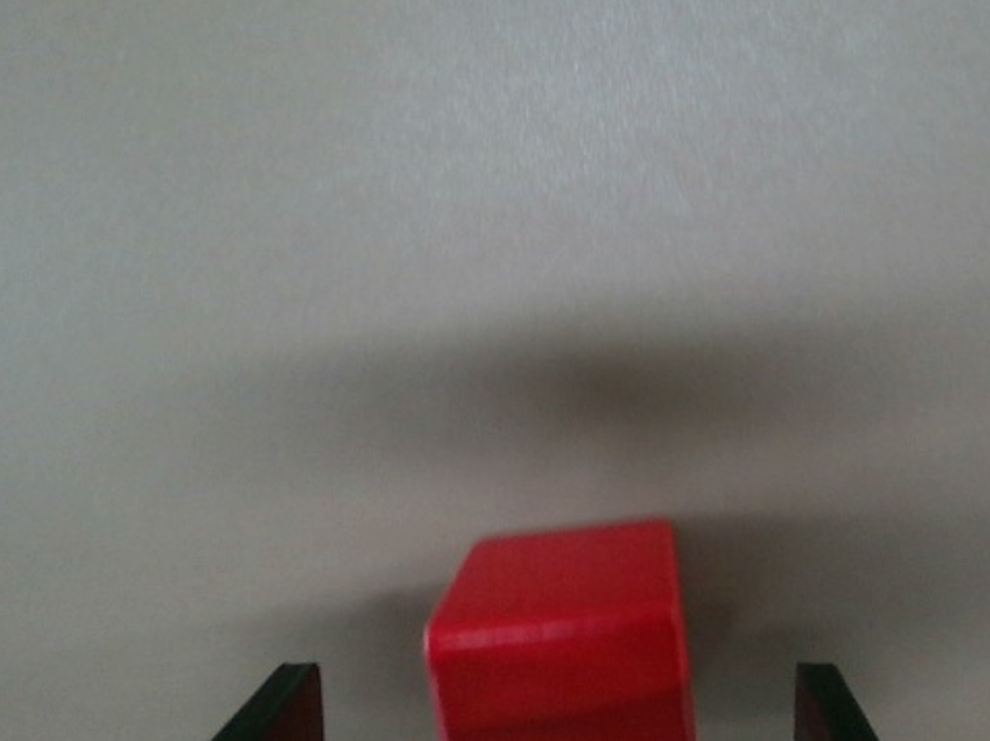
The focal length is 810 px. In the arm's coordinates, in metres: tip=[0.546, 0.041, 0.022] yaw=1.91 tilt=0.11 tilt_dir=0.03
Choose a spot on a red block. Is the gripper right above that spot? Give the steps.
Red block: at (564, 702)
Spot straight below the gripper: (561, 682)
Gap right in the image ~ 0.002 m
Gap up in the image ~ 0.003 m
Image right, in the arm's axes = (cos(yaw), sin(yaw)) = (cos(1.91), sin(1.91)) = (-0.333, 0.943)
Image up, in the arm's axes = (-sin(yaw), cos(yaw)) = (-0.943, -0.333)
Move = gap right * image right + gap up * image up = 0.002 * (-0.333, 0.943) + 0.003 * (-0.943, -0.333) = (-0.003, 0.001) m
New position = tip + move = (0.546, 0.041) + (-0.003, 0.001) = (0.543, 0.042) m
Distance to move = sqrt((-0.003)**2 + 0.001**2) = 0.003 m
Lined up (within 0.02 m)? 0.003 < 0.02, so yes
